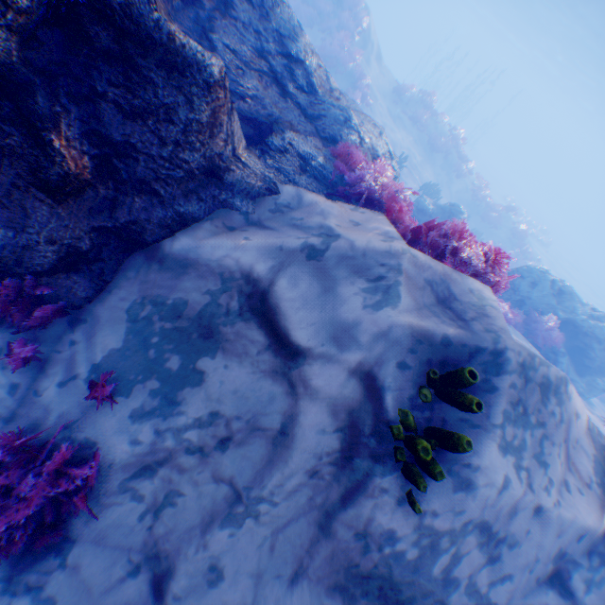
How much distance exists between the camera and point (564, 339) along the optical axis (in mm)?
11578

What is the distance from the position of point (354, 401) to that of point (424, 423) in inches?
27.3

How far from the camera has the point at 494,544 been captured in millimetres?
2832

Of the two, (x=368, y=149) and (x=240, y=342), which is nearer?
(x=240, y=342)

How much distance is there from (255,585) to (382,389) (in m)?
2.13

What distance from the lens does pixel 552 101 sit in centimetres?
6141

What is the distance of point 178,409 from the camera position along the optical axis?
3.08m

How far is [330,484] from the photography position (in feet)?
9.27

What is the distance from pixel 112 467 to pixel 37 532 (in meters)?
0.79

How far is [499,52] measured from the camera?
6197 cm

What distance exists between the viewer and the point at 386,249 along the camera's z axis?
3377 mm

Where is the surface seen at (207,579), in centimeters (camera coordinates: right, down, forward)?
(-88, 256, 279)

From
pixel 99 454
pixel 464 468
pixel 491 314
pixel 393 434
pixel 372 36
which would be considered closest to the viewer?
pixel 393 434

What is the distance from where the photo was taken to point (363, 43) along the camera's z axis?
19188 mm

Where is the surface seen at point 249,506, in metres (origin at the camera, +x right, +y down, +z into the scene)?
(-0.50, 1.92, 2.85)

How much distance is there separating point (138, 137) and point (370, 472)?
4.03 meters

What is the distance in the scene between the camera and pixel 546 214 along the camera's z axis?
184ft

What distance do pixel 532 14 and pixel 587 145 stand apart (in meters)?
59.1

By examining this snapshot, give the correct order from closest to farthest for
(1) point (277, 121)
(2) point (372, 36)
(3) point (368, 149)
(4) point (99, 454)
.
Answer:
1. (4) point (99, 454)
2. (1) point (277, 121)
3. (3) point (368, 149)
4. (2) point (372, 36)

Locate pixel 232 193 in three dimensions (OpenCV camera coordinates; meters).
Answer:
(-0.92, -1.43, 3.97)

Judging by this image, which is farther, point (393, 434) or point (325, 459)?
point (325, 459)

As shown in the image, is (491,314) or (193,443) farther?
(491,314)

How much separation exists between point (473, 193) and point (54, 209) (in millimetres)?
24866
